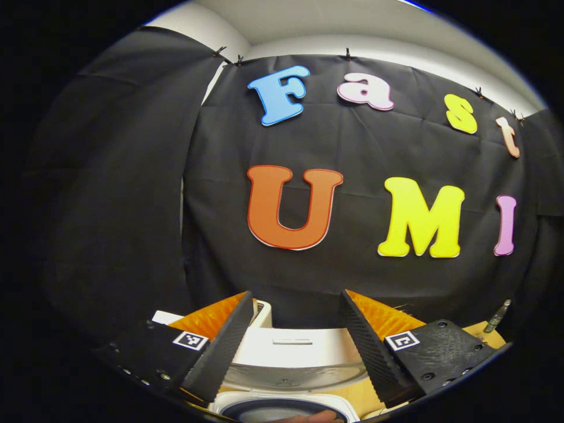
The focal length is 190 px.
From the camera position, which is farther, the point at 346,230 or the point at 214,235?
the point at 214,235

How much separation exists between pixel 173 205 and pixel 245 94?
23.88 inches

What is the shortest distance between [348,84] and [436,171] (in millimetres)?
523

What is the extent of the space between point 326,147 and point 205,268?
68.6 cm

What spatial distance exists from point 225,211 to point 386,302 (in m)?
0.686

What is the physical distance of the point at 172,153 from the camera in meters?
0.574

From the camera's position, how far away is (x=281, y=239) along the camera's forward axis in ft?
2.000

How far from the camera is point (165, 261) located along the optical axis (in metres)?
0.576

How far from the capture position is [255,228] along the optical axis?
0.628 meters

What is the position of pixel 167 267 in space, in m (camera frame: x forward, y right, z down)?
(0.580, -0.436, 0.232)

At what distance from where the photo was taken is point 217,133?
66.5 cm

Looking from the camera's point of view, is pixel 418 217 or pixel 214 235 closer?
pixel 418 217

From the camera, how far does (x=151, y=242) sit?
1.749 ft

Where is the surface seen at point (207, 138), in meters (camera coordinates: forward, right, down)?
(0.661, -0.309, -0.328)

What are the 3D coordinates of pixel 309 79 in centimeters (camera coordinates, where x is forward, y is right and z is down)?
(60.1, 9.3, -64.1)

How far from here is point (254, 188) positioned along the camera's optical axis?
2.101 feet

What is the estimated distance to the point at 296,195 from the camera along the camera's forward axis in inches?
24.14

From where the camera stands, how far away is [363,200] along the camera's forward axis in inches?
22.02

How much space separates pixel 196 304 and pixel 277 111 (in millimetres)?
971

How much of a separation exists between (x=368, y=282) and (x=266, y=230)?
1.324 feet

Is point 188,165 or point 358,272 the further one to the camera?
point 188,165
